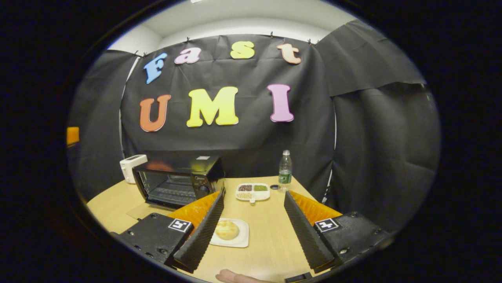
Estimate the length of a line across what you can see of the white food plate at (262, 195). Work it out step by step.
Actual size ≈ 15.9 cm
Opposite edges: (235, 193), (270, 193)
Size in pixels = 270 - 235 = 35 px
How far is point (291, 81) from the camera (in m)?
0.798
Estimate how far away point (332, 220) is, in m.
0.064
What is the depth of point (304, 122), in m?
0.826
